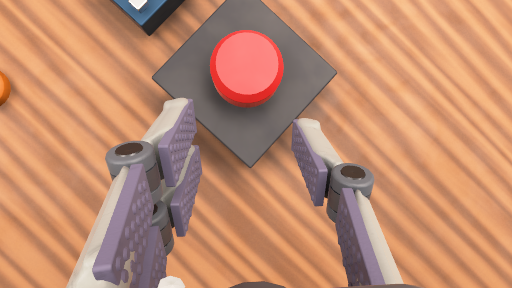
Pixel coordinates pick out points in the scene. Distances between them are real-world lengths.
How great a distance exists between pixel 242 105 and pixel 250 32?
5.8cm

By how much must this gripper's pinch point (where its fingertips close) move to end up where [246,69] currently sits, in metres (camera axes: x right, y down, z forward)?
(-0.003, -0.063, 0.084)

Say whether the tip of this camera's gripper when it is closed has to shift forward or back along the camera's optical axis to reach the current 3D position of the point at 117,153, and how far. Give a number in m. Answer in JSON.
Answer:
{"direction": "back", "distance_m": 0.045}

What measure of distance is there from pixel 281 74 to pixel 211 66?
0.056m

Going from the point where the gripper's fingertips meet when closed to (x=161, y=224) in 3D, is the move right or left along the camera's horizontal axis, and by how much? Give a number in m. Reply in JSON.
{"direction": "left", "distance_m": 0.030}

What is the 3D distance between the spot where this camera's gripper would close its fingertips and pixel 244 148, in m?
0.114

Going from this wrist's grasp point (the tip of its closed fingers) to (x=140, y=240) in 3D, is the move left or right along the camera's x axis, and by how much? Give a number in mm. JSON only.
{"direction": "left", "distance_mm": 25}

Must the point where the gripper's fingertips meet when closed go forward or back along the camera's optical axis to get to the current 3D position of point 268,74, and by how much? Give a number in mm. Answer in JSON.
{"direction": "forward", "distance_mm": 85}

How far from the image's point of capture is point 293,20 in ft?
0.998

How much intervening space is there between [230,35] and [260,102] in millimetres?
58

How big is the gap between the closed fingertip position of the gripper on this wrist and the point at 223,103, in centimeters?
12.4

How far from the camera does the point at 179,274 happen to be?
0.289 metres

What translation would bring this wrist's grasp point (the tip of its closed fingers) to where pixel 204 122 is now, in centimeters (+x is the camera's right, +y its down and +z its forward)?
(-4.1, -2.3, 11.3)

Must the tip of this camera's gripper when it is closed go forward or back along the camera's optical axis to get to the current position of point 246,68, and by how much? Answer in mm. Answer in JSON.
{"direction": "forward", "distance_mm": 84}

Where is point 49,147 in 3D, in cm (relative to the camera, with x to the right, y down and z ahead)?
(-21.3, 0.4, 28.5)

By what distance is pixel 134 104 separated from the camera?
0.292 m

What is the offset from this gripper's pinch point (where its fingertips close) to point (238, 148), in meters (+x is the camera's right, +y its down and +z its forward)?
(-0.011, 0.000, 0.114)

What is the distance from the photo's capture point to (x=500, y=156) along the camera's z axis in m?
0.313

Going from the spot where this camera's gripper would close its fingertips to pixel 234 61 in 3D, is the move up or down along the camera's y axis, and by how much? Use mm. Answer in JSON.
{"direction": "up", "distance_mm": 69}

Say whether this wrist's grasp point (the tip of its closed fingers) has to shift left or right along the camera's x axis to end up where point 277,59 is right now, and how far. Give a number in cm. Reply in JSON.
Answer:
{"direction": "right", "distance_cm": 2.2}
